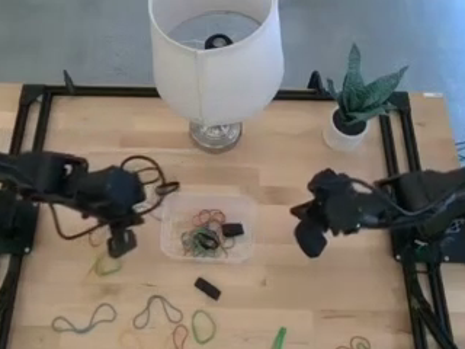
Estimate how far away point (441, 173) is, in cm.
71.9
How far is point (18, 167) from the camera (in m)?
0.71
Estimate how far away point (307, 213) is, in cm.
84.2
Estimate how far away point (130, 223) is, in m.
0.85
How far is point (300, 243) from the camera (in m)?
0.81
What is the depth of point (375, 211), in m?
0.72
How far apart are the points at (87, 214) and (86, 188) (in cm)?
8.6
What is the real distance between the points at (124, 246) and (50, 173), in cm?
18.1
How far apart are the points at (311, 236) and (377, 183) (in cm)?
14.0
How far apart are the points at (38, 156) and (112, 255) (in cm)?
21.5
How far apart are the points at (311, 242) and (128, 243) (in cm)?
31.5
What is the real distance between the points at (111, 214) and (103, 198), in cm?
10.6
